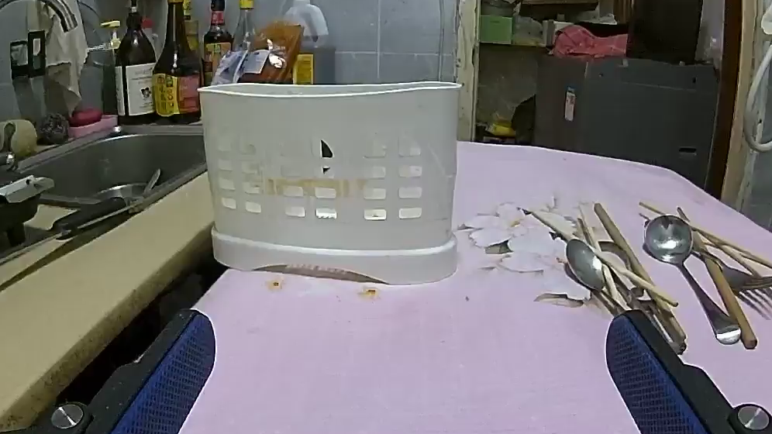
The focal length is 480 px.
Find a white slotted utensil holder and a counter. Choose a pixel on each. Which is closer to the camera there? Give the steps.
White slotted utensil holder: at (330, 180), depth: about 30.6 cm
Counter: at (16, 332), depth: about 20.6 cm
Depths: 20.6 < 30.6
Closer to the camera: counter
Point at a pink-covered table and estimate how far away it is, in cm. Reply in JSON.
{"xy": [404, 432], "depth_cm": 18.2}
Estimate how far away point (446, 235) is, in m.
0.33
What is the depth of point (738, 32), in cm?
93.6
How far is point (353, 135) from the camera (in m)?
0.30
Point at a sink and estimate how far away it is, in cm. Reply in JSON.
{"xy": [117, 161], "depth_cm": 77.1}
